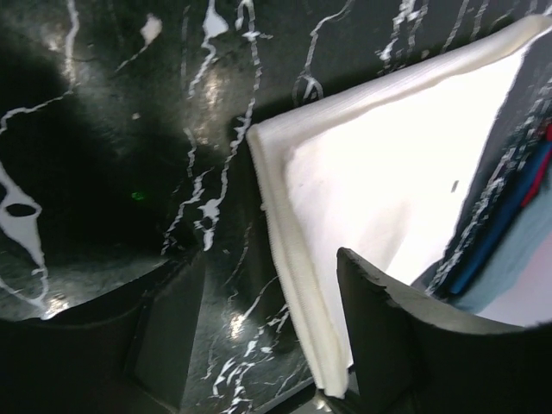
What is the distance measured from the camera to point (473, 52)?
7.76 inches

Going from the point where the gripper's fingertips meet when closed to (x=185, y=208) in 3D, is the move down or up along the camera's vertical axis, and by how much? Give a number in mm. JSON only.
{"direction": "up", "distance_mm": 20}

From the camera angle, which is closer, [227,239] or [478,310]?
[227,239]

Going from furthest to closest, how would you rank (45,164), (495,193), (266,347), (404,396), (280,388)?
(495,193), (280,388), (266,347), (45,164), (404,396)

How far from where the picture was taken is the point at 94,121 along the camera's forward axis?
100 mm

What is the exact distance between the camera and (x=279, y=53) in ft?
0.42

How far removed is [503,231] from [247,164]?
1.524 ft

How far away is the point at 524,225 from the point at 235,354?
0.45m

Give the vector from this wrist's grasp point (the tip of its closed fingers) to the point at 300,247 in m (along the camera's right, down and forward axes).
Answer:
(0.014, 0.000, 0.023)

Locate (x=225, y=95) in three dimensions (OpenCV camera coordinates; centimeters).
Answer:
(-1.9, -4.2, 12.3)

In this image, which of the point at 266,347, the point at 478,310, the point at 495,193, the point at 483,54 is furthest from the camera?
the point at 478,310

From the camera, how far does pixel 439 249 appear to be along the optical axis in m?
0.38

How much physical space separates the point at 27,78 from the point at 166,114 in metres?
0.04

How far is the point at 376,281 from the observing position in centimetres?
10.2

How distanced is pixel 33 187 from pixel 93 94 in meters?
0.03

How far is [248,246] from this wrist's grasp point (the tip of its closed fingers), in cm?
2.6

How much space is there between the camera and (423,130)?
0.689 ft

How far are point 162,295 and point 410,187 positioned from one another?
0.20m

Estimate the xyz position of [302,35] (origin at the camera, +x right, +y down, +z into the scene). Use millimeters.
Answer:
(10, -69, 131)

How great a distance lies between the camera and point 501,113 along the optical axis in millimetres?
308

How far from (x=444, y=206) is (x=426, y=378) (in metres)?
0.29

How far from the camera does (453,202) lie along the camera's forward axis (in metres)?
0.33

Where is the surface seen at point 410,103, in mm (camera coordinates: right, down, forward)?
(72, -58, 182)

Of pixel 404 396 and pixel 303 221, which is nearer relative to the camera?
pixel 404 396

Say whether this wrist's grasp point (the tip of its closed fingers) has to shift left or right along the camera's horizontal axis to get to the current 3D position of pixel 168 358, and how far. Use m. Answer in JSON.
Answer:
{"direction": "left", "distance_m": 0.030}

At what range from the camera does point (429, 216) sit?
0.30 m
